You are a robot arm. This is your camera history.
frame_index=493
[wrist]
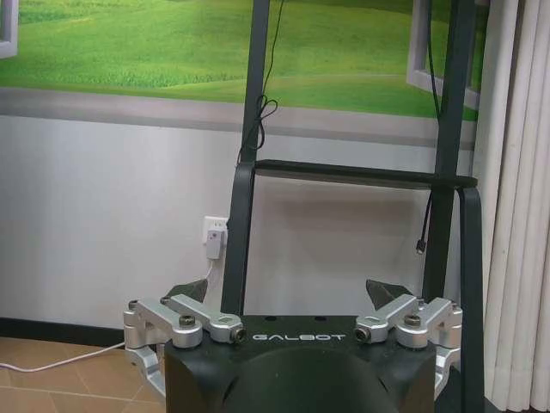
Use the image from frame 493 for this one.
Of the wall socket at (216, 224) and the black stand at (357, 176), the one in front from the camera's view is the black stand.
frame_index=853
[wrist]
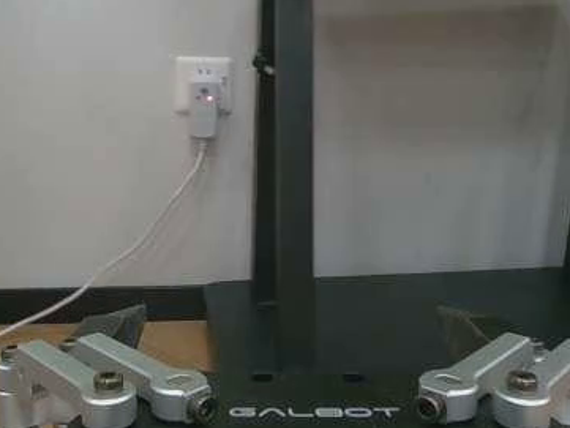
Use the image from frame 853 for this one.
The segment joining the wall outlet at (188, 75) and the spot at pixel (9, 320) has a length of 48.9 centimeters.
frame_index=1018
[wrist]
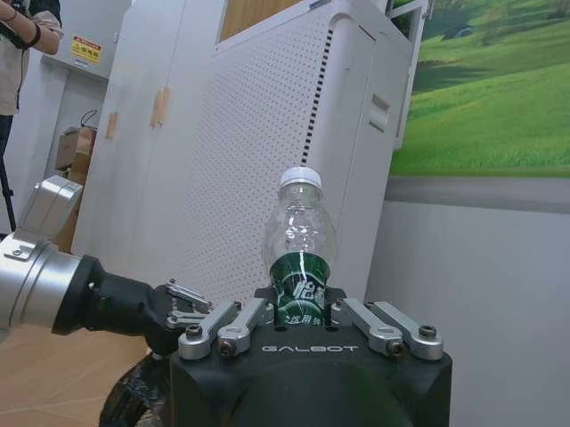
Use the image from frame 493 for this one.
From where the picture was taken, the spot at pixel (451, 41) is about 89.1 centimeters away.
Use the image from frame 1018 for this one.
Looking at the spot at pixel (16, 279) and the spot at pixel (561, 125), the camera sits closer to the spot at pixel (16, 279).
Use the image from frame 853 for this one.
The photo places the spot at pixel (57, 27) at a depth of 90.3 centimeters.
